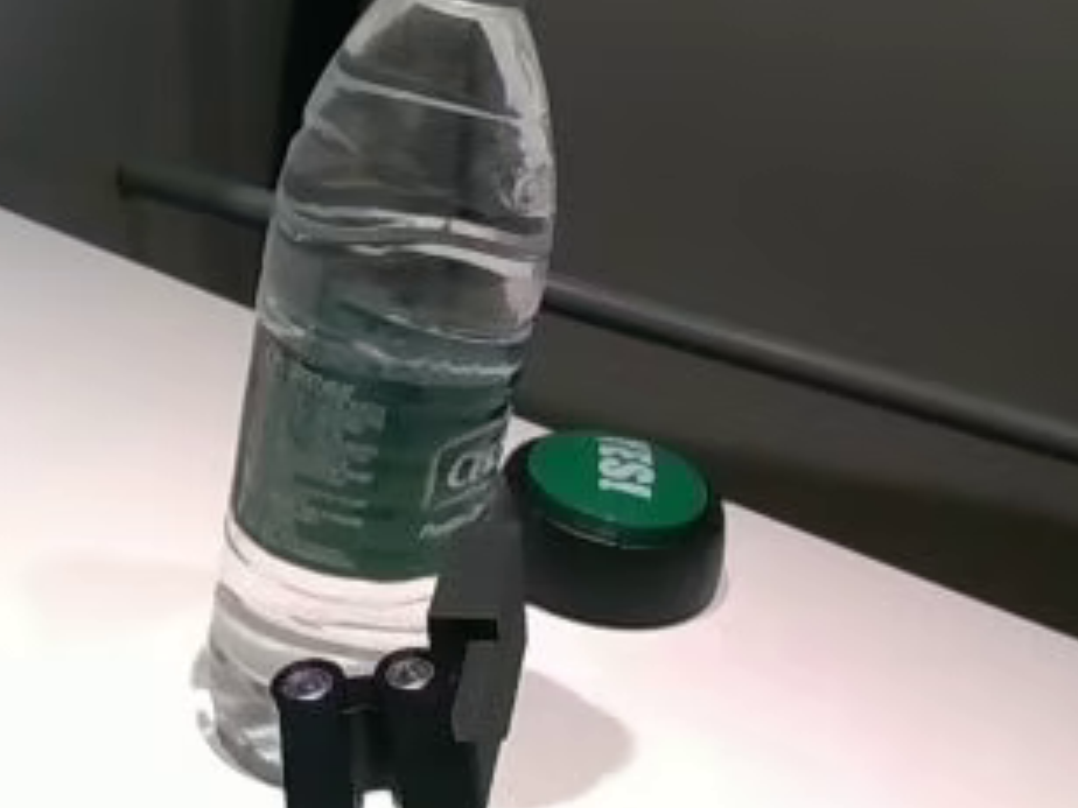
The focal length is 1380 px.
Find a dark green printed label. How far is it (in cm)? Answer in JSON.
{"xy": [358, 470], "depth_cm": 29.6}
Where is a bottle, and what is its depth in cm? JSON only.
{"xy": [407, 250], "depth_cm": 27.8}
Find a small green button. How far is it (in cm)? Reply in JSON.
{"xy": [624, 487], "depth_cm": 45.8}
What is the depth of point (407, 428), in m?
0.296
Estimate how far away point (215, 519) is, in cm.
44.7
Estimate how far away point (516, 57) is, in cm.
28.7
